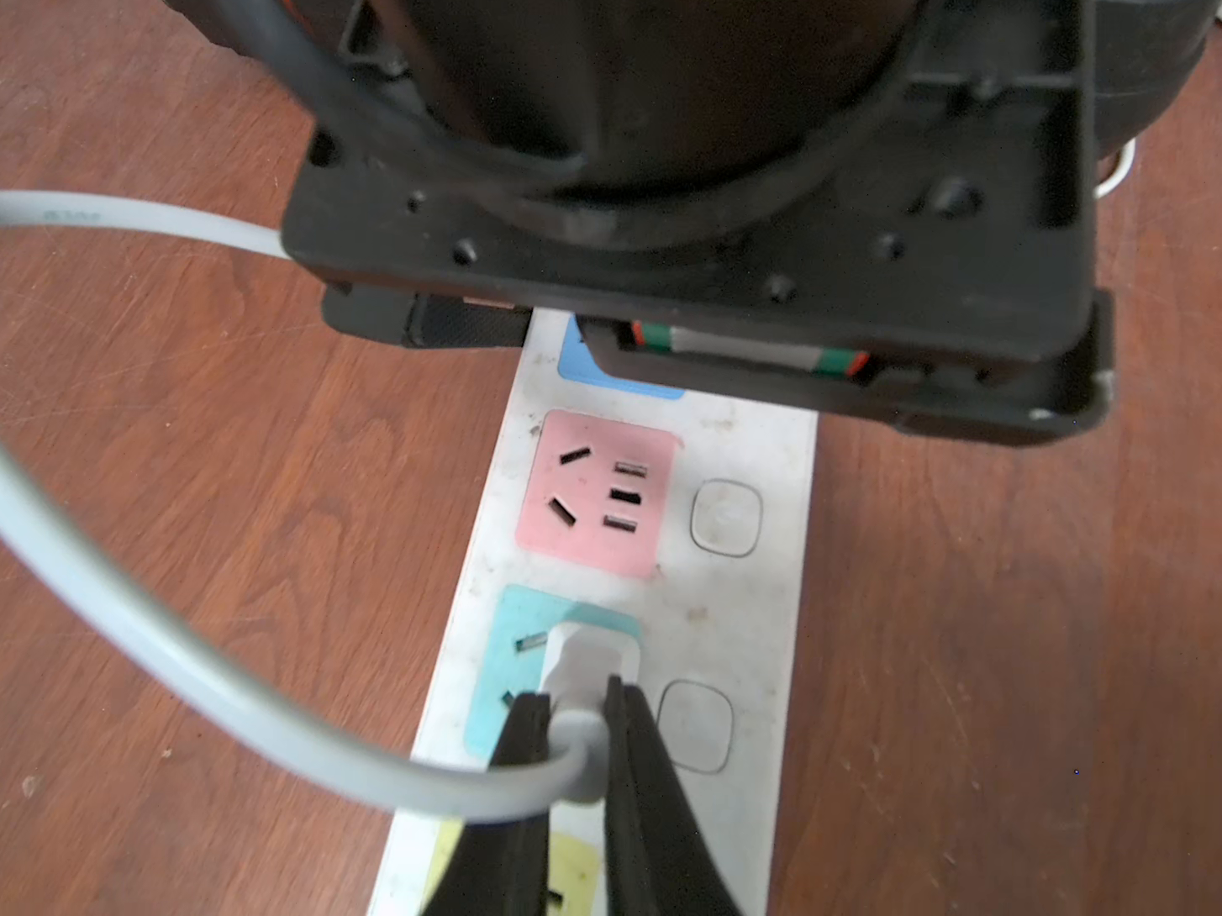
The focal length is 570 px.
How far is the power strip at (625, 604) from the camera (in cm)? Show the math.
Physical size ≈ 7.7 cm
Edge pixels: (465, 560), (793, 651)
Apparent size = √((793 - 465)² + (651 - 560)²) = 340 px
Distance = focal length · physical size / apparent size = 570 · 7.7 / 340 = 12.9 cm
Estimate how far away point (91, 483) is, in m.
0.200
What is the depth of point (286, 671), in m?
0.167
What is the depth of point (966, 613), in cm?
14.4
